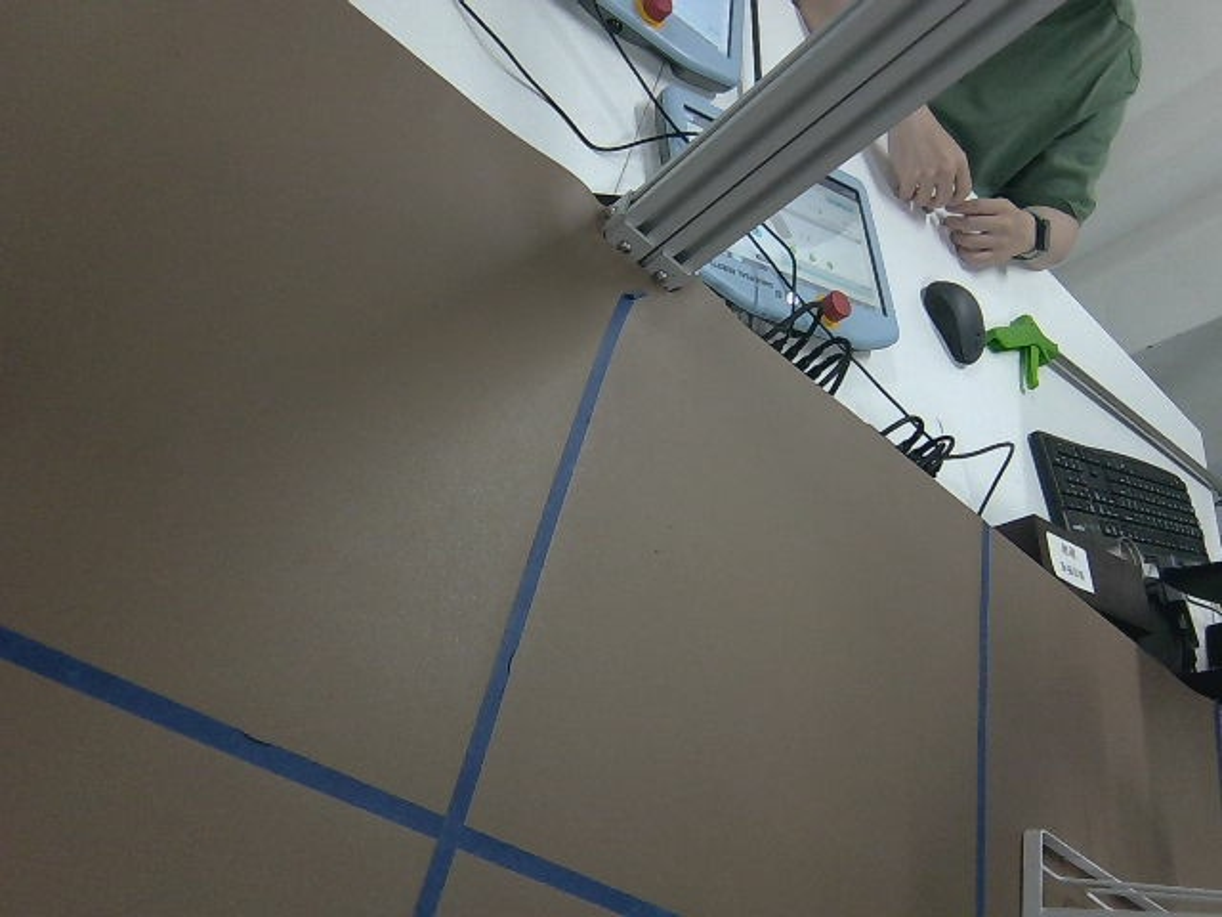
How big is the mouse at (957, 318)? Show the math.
Physical size ≈ 10.4 cm
Edges: (939, 281), (978, 358)
Size in pixels = √((978 − 939)² + (358 − 281)²) = 86 px
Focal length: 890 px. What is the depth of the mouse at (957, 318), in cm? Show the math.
Distance = focal length × physical size ÷ size in pixels = 890 × 10.4 ÷ 86 = 107.6 cm
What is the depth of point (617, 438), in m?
0.54
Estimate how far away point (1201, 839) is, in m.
0.82
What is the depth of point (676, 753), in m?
0.48
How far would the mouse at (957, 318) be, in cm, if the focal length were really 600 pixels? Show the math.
Distance = focal length × physical size ÷ size in pixels = 600 × 10.4 ÷ 86 = 72.6 cm
